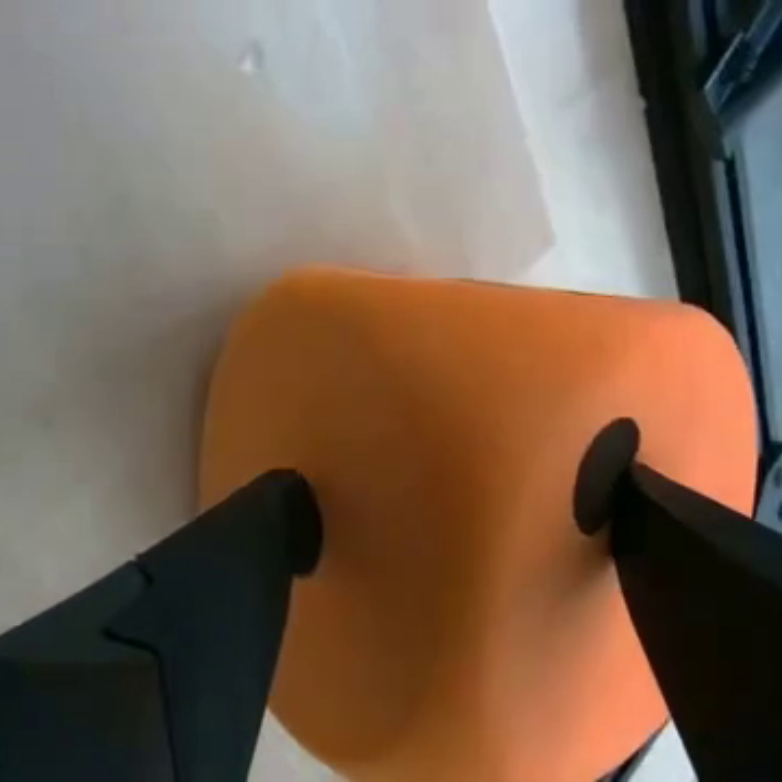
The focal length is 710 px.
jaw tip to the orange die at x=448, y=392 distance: 2.6 cm
